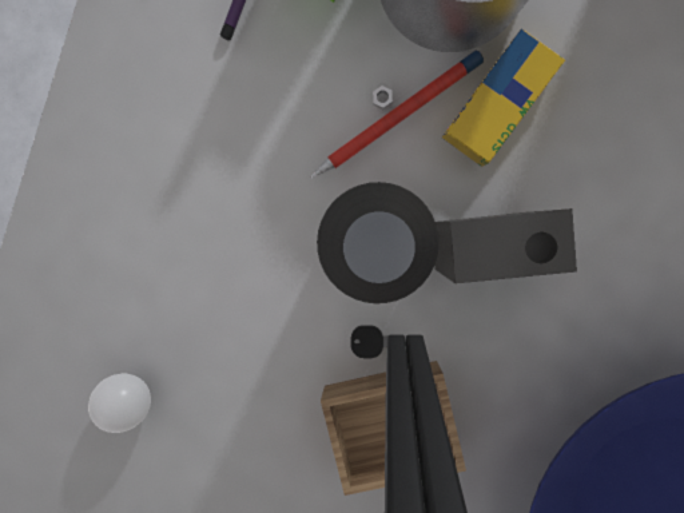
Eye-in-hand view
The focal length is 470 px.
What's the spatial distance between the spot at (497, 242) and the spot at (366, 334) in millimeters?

About 123 mm.

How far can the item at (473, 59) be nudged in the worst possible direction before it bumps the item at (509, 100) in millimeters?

About 7 mm.

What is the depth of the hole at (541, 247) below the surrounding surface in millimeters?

About 10 mm.

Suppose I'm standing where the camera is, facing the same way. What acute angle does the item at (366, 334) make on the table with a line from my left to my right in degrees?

About 0°.

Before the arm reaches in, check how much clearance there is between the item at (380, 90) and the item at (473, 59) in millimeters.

About 4 mm.

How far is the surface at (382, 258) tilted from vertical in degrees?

About 90°.

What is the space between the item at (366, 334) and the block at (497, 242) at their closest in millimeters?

About 51 mm.

